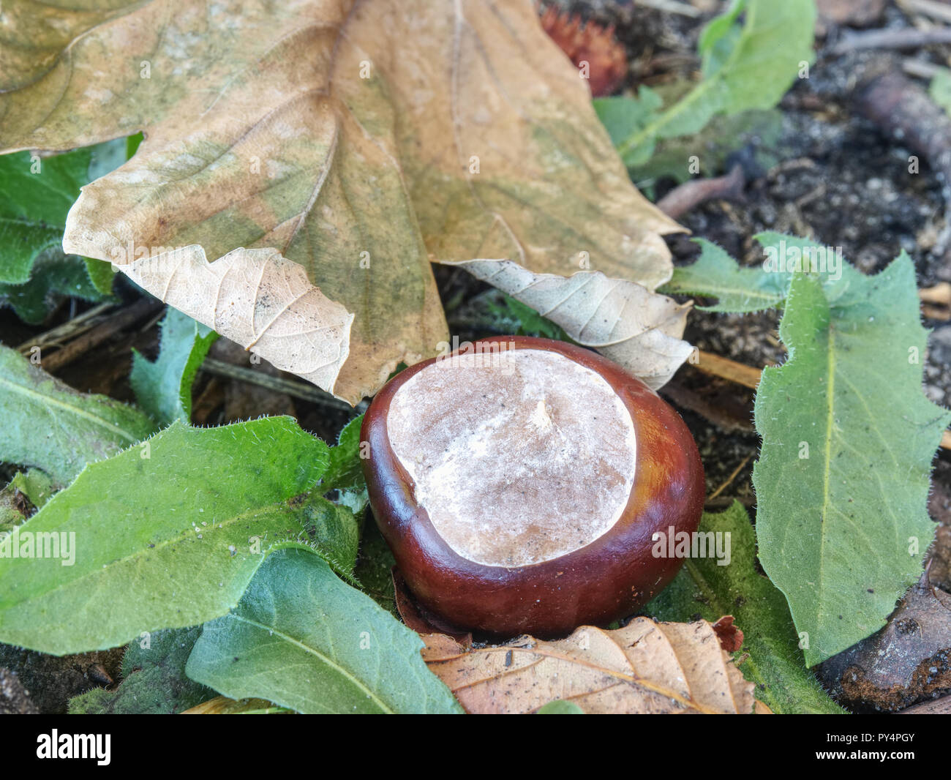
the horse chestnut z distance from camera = 4.8 inches
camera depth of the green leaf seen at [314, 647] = 4.8 inches
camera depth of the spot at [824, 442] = 5.4 inches
